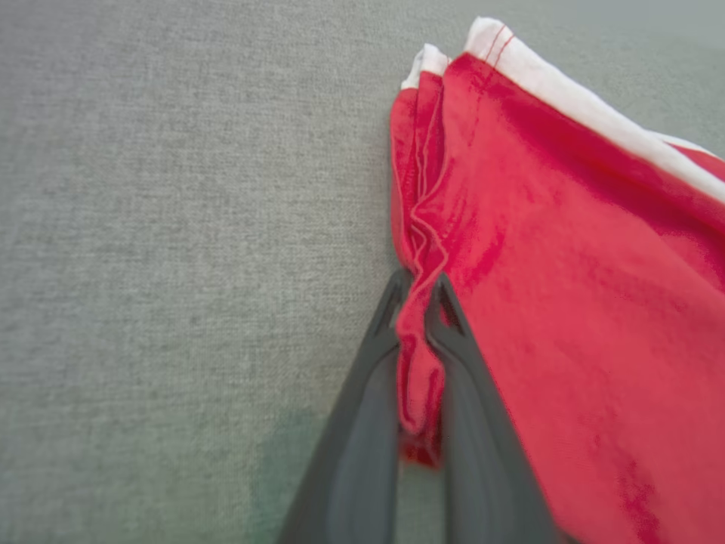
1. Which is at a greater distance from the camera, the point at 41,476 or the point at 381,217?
the point at 381,217
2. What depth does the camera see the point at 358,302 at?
11.3 cm
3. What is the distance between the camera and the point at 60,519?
8.6 cm
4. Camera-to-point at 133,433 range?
9.4 cm
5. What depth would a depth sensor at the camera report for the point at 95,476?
8.9 cm
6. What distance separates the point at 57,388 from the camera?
9.5 cm
